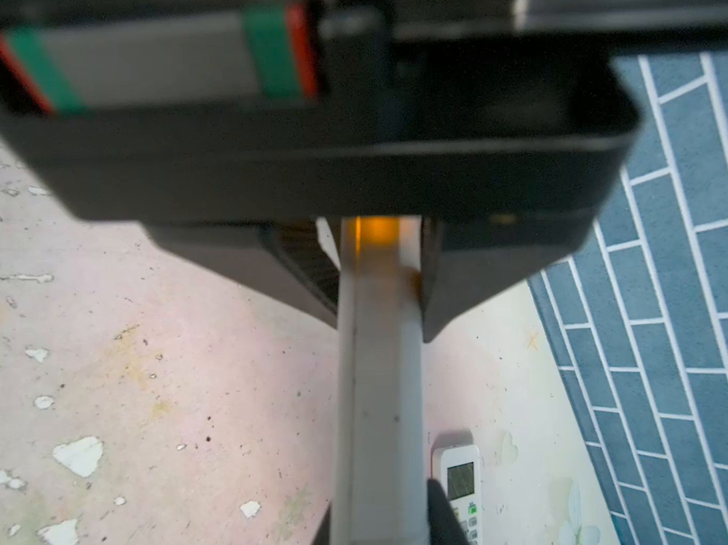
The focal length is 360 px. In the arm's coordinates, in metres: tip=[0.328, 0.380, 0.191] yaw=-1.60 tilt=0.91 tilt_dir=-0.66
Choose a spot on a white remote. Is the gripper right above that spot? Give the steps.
White remote: at (457, 459)
Going straight down, the gripper lands at: (215, 430)
Offset right in the picture ≈ 0.212 m
Offset up in the picture ≈ -0.038 m
Picture right, in the arm's axes = (cos(yaw), sin(yaw)) = (cos(-1.60), sin(-1.60)) = (-0.029, -1.000)
Picture up, in the arm's axes = (-sin(yaw), cos(yaw)) = (1.000, -0.029)
Move = offset right × picture right + offset up × picture up = 0.212 × (-0.029, -1.000) + (-0.038) × (1.000, -0.029) = (-0.044, -0.211) m
New position = tip + move = (0.328, 0.380) + (-0.044, -0.211) = (0.284, 0.169) m
Length of the move = √((-0.044)² + (-0.211)²) = 0.216 m
Lined up (within 0.02 m)? 0.216 ≥ 0.02, so no
